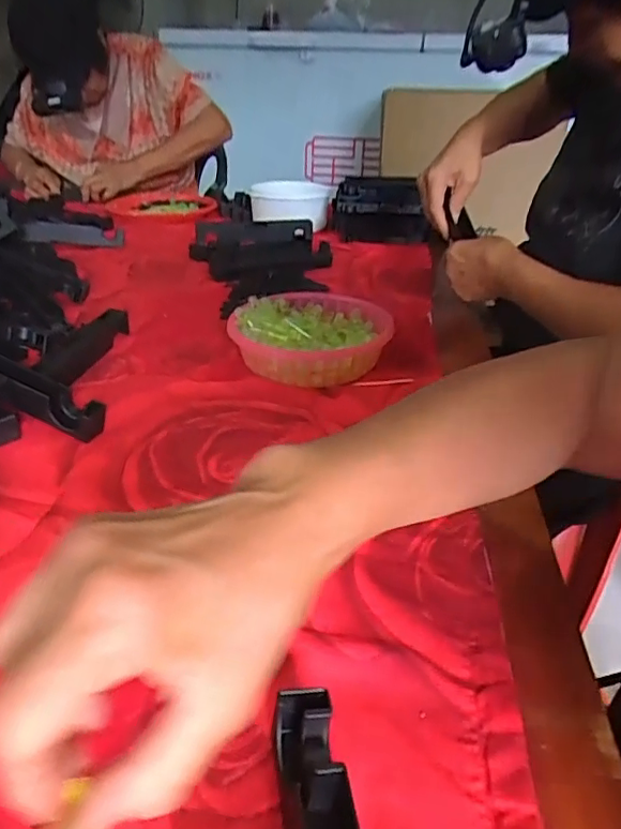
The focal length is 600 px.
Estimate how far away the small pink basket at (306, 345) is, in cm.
65.1
